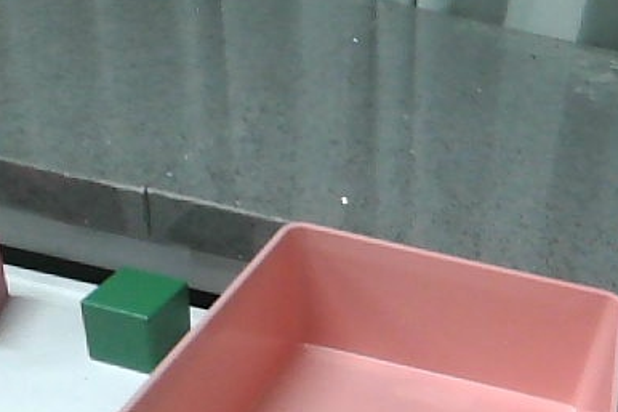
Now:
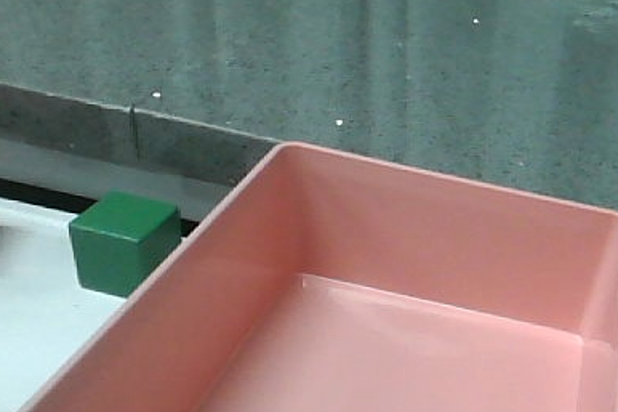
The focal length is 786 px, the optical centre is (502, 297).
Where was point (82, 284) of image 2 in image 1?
[92, 357]
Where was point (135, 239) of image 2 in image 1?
[144, 316]
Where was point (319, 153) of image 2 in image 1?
[325, 233]
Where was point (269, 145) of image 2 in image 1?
[277, 225]
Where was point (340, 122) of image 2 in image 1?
[345, 200]
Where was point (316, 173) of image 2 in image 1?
[320, 253]
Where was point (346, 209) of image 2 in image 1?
[349, 286]
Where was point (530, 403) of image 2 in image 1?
out of view
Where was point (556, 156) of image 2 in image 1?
[553, 232]
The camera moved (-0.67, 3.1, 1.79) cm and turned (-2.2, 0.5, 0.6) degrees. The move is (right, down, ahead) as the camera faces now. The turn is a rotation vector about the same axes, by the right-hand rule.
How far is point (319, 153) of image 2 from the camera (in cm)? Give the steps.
In image 1: (325, 233)
Lens distortion: small
With the camera's turn undone = (325, 233) rotated by (2.2, -0.5, -0.6) degrees = (316, 204)
Parallax in y = 204 - 153 = 51 px
Pixels from centre = 204 - 297 = -93 px
Depth = (focal length × move down - pixels from centre × move ahead) / parallax = (786 × 3.1 - (-93) × 1.79) / 51 = (2436.6 - (-166.47)) / 51 = 2603.07 / 51 = 51.0 cm
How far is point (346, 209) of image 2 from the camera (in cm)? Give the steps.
In image 1: (349, 286)
Lens distortion: small
With the camera's turn undone = (349, 286) rotated by (2.2, -0.5, -0.6) degrees = (341, 257)
Parallax in y = 257 - 209 = 48 px
Pixels from centre = 257 - 297 = -40 px
Depth = (focal length × move down - pixels from centre × move ahead) / parallax = (786 × 3.1 - (-40) × 1.79) / 48 = (2436.6 - (-71.6)) / 48 = 2508.2 / 48 = 52.3 cm
